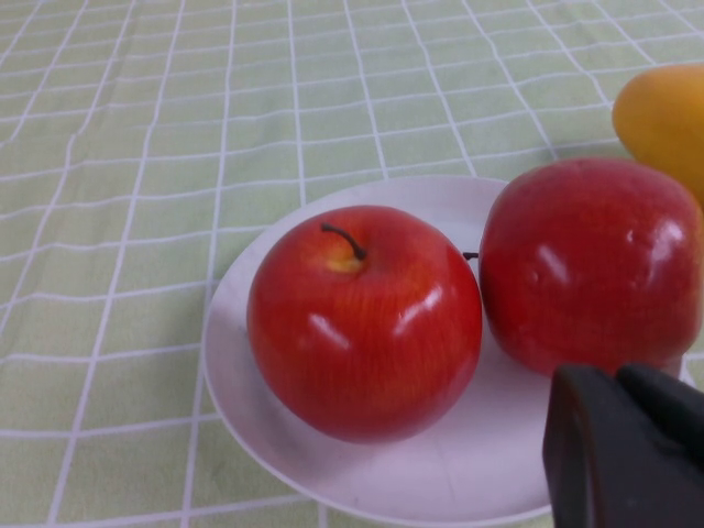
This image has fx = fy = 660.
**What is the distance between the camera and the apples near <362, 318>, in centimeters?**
19.9 centimetres

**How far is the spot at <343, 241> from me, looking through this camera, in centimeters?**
21.8 centimetres

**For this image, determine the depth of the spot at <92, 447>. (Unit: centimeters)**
25.8 centimetres

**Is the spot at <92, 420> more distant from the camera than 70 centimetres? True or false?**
False

